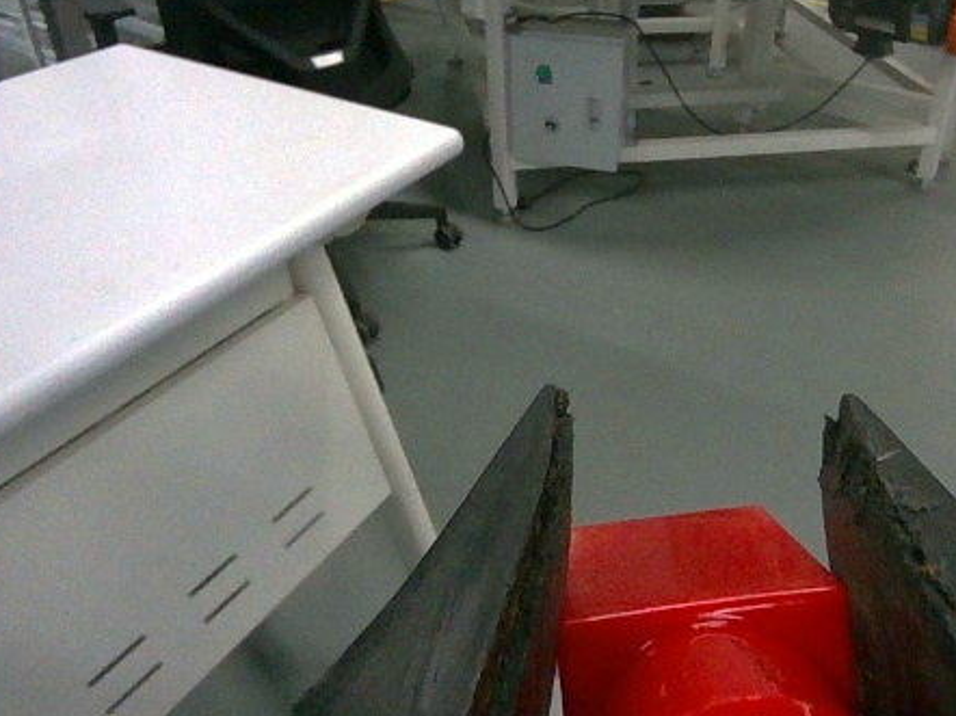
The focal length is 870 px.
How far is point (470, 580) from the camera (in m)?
0.070
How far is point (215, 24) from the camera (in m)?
1.402
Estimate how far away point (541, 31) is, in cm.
186.0
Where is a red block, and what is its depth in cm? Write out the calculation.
Location: (706, 624)
Opposite edges: (563, 619), (848, 619)
Size in pixels = 848 - 563 = 285 px
Real size ≈ 2.8 cm
Depth = focal length · real size / size in pixels = 870 · 2.8 / 285 = 8.5 cm
